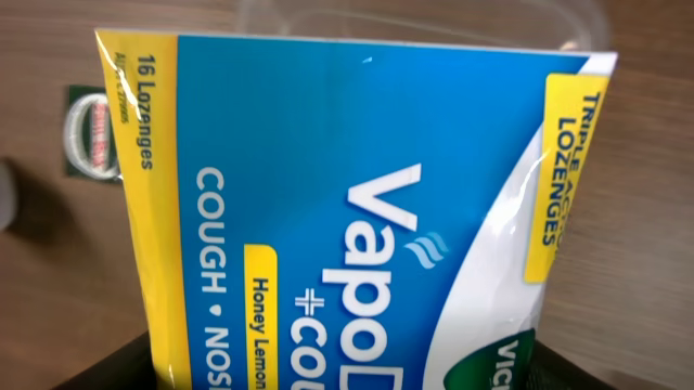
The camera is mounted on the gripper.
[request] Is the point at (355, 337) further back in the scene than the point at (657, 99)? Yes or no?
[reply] No.
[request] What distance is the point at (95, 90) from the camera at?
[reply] Approximately 241 millimeters.
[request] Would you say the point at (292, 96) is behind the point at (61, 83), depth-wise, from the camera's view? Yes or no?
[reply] No.
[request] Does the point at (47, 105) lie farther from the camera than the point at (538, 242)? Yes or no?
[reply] Yes.
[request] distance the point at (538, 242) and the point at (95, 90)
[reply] Approximately 285 millimeters.
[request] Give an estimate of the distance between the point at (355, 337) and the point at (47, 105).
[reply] Approximately 319 millimeters.
